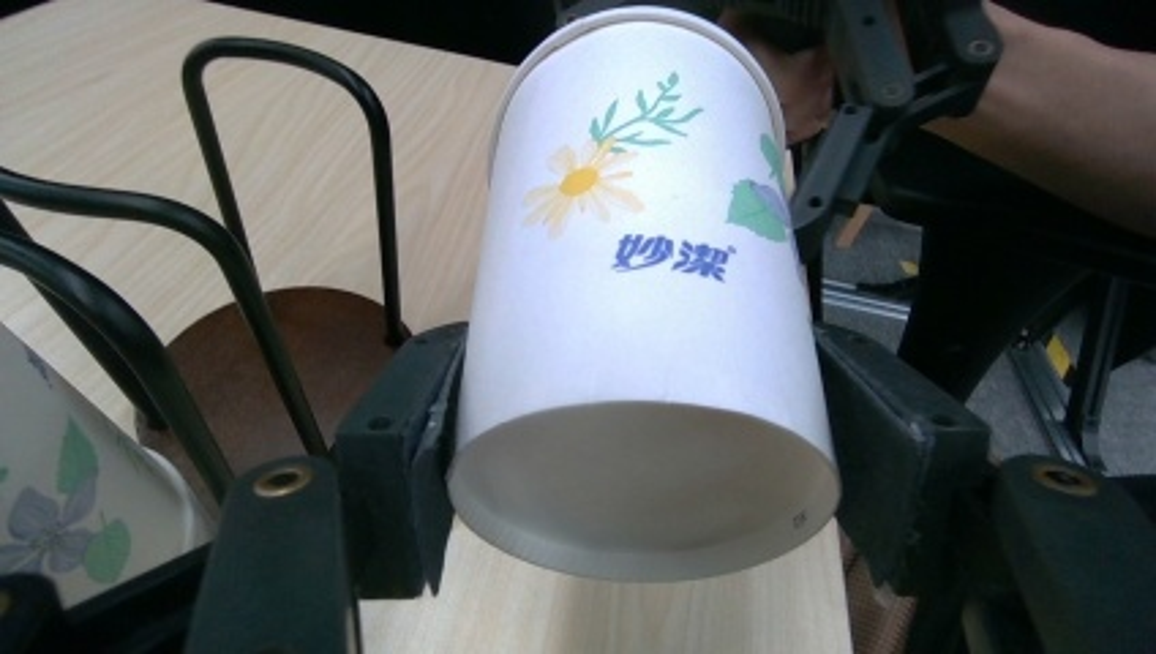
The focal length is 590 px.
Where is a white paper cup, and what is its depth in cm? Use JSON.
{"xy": [644, 470], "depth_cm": 7.2}
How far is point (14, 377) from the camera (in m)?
0.104
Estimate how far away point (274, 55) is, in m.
0.188
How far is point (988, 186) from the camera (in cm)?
34.2
